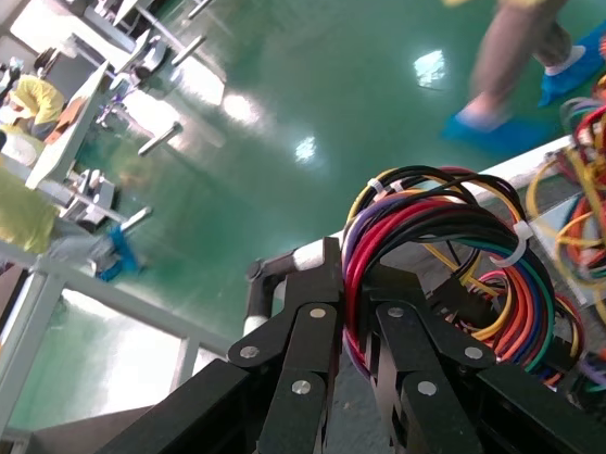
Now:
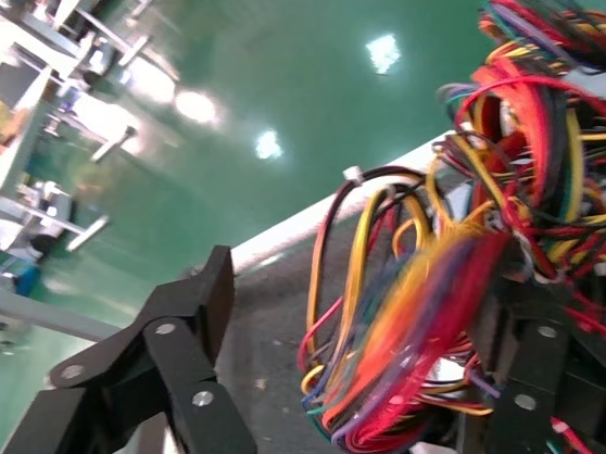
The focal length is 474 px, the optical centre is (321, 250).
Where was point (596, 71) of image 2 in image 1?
out of view
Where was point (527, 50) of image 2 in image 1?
out of view
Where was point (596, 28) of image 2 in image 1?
out of view
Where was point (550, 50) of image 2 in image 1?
out of view
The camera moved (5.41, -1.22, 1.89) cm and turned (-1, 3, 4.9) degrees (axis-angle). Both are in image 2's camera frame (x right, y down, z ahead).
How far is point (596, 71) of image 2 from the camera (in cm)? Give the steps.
Match in image 1: out of view, so can't triangulate
Depth by eye ≈ 23.0 cm
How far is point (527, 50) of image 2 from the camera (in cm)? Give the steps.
Match in image 1: out of view, so can't triangulate
Depth by eye ≈ 25.0 cm
